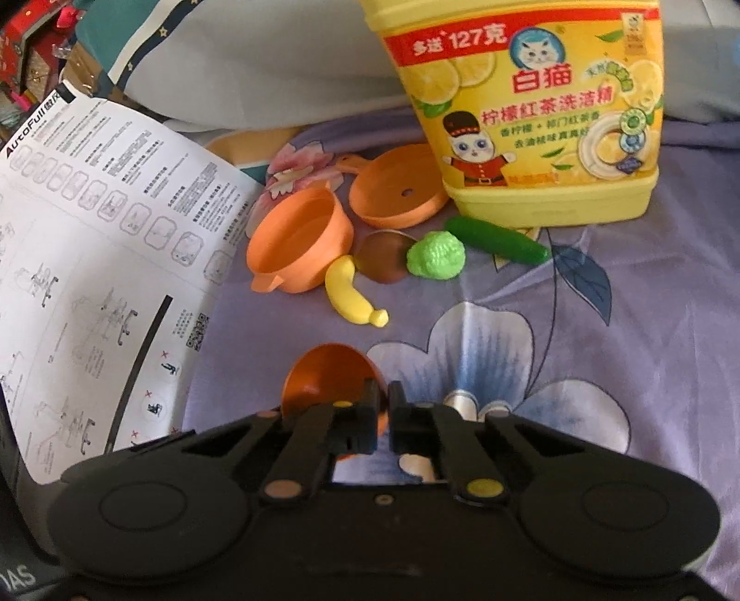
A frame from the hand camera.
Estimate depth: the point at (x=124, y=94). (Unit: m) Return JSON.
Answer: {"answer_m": 0.338}
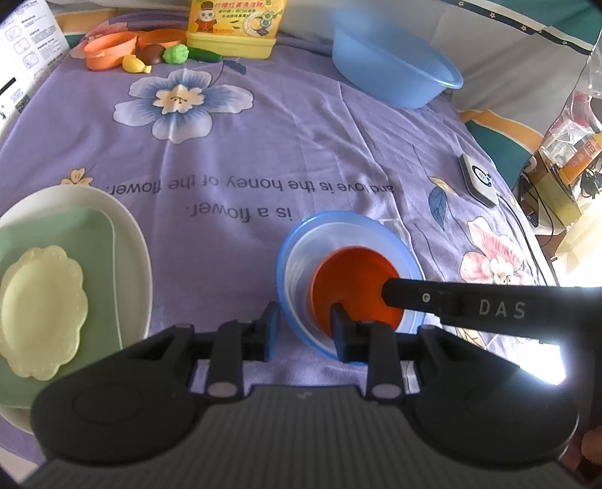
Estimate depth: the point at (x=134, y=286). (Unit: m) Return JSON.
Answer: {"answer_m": 0.147}
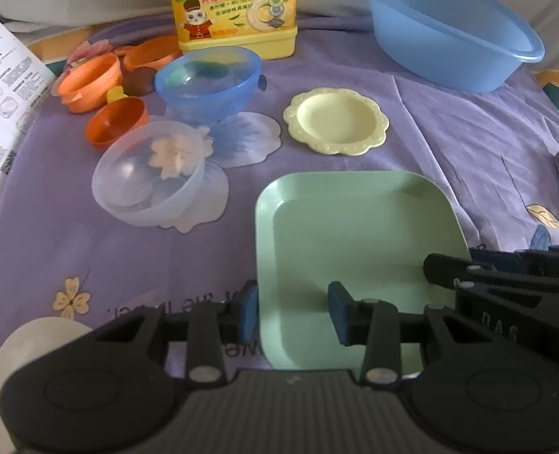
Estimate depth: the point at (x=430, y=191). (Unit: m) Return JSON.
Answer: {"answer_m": 0.197}
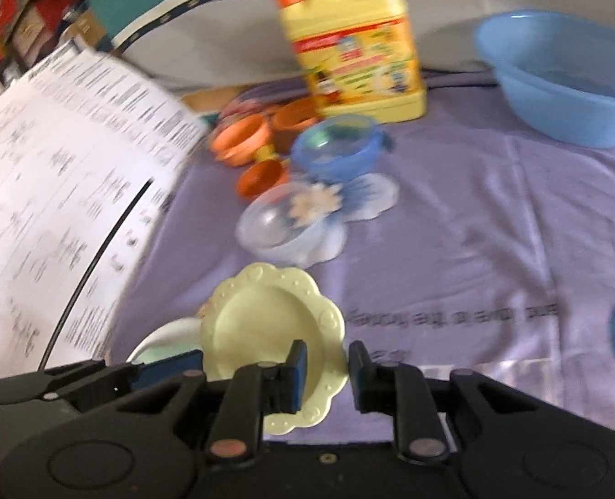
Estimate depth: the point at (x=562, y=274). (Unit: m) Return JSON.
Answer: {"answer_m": 0.220}
